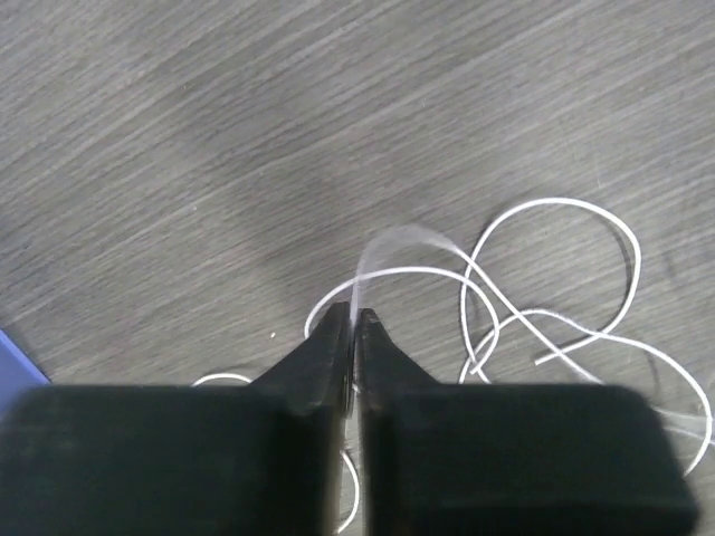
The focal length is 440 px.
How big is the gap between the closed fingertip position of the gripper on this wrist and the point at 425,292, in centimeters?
4.5

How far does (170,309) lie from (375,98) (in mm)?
129

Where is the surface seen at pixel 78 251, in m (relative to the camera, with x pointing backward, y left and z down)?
(-0.198, 0.128, -0.007)

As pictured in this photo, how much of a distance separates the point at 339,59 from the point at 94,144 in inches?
4.34

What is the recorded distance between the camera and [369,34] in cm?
16.2

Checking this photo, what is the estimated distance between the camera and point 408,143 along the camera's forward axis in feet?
0.556

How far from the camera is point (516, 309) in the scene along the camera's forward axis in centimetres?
18.0

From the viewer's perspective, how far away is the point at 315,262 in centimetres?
18.5

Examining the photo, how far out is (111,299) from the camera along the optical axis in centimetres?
20.2

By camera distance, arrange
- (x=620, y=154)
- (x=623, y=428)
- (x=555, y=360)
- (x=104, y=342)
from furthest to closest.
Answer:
(x=104, y=342) > (x=555, y=360) > (x=620, y=154) > (x=623, y=428)

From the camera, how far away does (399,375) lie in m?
0.087

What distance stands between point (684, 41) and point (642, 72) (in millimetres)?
15

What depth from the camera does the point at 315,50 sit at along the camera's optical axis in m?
0.165

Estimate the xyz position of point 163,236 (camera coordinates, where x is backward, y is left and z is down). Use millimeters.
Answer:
(-191, 86, -14)

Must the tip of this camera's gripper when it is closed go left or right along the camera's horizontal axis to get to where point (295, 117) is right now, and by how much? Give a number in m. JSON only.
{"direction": "left", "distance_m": 0.022}

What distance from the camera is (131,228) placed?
192 mm

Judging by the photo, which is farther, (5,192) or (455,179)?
(5,192)

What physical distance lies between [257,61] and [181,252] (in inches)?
3.39

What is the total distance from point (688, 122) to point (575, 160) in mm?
40

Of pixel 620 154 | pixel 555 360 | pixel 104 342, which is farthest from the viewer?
pixel 104 342

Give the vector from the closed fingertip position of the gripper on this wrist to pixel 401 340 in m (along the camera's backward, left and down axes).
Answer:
(-0.039, -0.021, 0.013)

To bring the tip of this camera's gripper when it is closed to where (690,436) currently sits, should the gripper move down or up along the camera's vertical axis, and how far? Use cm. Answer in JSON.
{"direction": "down", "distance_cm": 5.3}

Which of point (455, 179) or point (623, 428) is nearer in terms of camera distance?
point (623, 428)

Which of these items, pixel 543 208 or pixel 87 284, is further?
pixel 87 284

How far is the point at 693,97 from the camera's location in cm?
15.4

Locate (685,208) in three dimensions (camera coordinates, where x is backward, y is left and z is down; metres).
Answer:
(-0.163, -0.123, -0.022)

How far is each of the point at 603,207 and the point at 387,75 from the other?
9.7 centimetres
